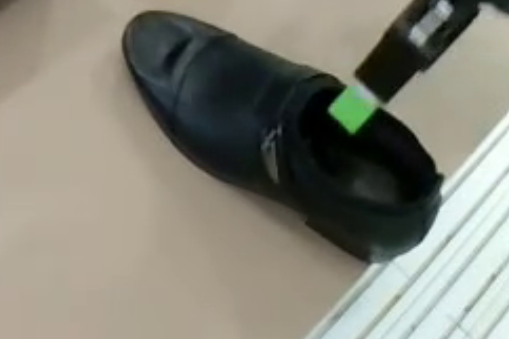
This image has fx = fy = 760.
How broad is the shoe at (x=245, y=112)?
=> 3.9 inches
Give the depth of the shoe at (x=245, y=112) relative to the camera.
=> 20.8 inches
